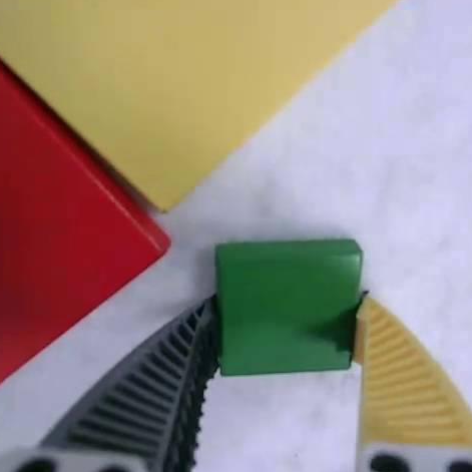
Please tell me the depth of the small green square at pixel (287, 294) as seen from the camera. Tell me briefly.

Its depth is about 4.4 inches.

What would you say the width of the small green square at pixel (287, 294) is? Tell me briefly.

Something like 1.3 inches.

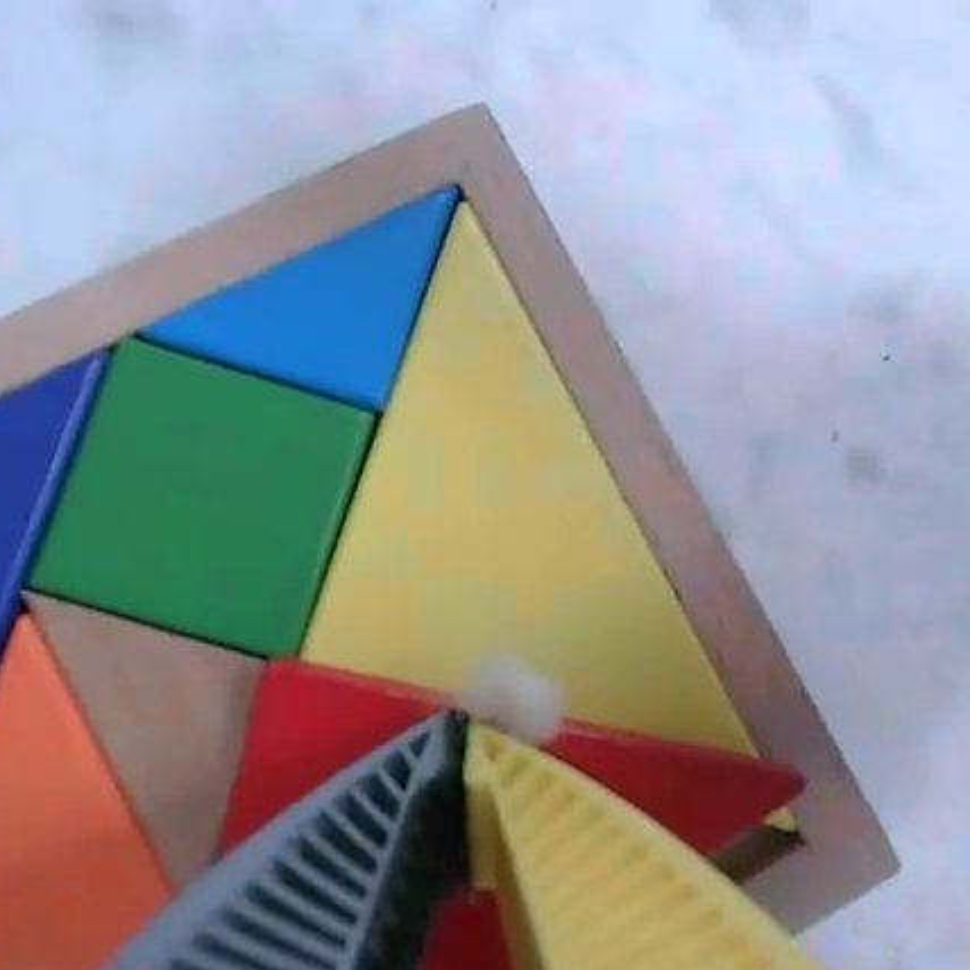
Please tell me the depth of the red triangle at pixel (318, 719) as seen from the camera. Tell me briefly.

Its depth is about 5.2 inches.

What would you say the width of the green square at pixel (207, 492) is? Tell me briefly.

Something like 1.4 inches.

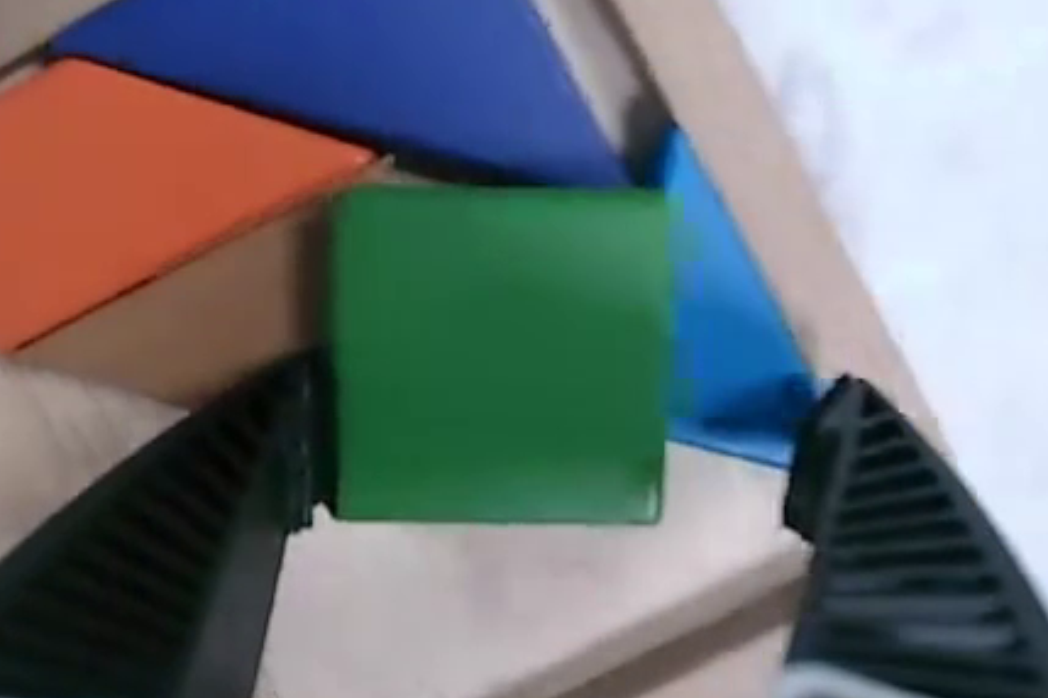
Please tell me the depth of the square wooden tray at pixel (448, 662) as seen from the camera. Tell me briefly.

Its depth is about 5.8 inches.

